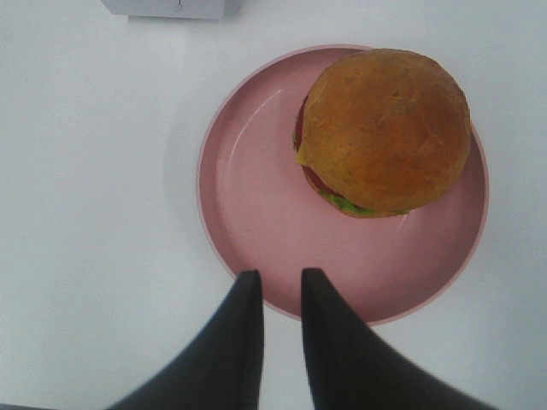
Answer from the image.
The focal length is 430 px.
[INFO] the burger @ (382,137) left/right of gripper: right
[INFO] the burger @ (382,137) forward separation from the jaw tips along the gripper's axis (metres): 0.131
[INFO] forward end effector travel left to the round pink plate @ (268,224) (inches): 7.8
